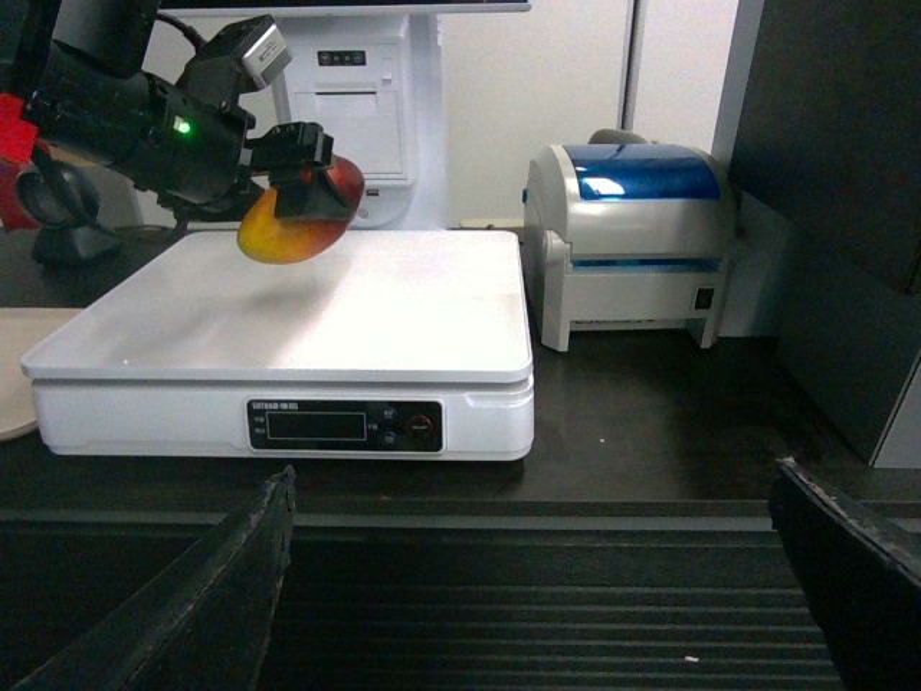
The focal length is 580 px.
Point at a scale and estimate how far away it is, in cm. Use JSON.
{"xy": [318, 310], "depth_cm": 45.8}
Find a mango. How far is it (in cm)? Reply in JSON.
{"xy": [291, 229], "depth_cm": 38.6}
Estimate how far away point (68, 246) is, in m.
0.78
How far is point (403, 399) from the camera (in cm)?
38.7
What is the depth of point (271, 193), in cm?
37.4
